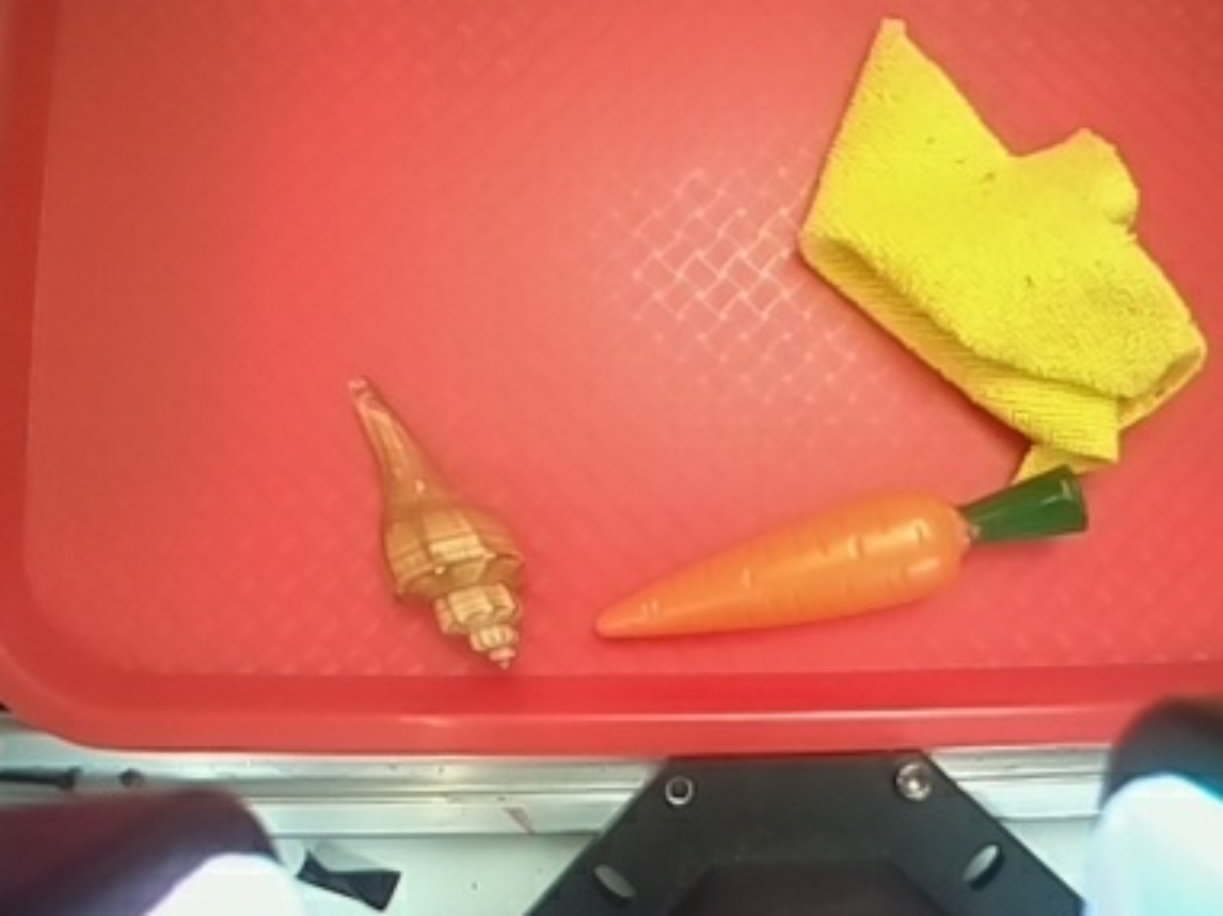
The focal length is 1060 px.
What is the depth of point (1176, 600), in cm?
28.9
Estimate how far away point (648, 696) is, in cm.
27.4
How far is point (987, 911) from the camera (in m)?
0.254
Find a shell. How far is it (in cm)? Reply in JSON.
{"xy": [443, 526], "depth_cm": 26.4}
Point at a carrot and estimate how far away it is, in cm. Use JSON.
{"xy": [798, 574], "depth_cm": 27.0}
